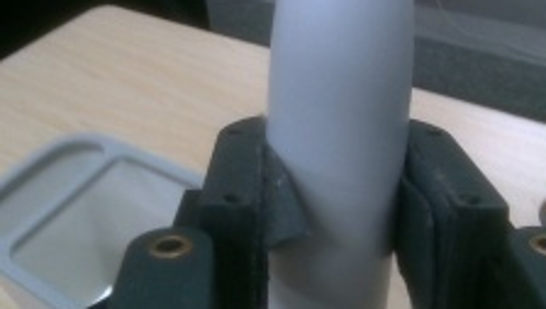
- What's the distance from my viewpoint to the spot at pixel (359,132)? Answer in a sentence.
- From where the picture was taken, the spot at pixel (359,132) is about 3.3 in away.
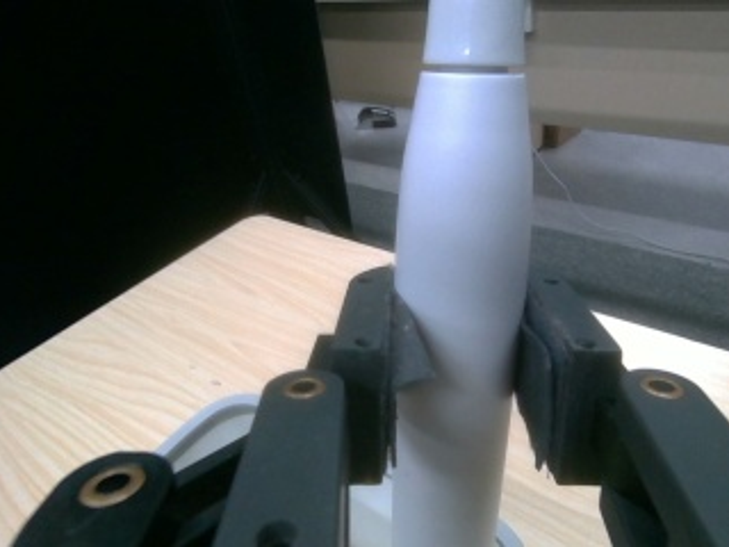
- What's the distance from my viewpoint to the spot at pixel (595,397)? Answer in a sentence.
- From where the picture was taken, the spot at pixel (595,397) is about 2.8 in away.
